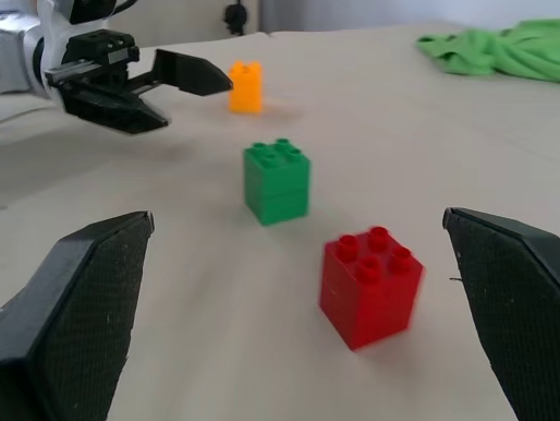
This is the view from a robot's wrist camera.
Where in the image can you see a green cube?

(277, 180)

In terms of distance to the camera, which is greater: the spot at (533, 278) or the spot at (436, 399)?

The spot at (436, 399)

Is it the orange-yellow cube or the spot at (160, 175) that's closer to the camera?

The spot at (160, 175)

What's the spatial distance between the spot at (274, 268) and the spot at (90, 358)?

Approx. 16.8 cm

How far away does the red cube sit from the point where this was shot?

Approx. 17.1 cm

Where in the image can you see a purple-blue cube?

There isn't a purple-blue cube in this view.

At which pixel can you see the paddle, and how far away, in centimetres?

This photo doesn't show any paddle.

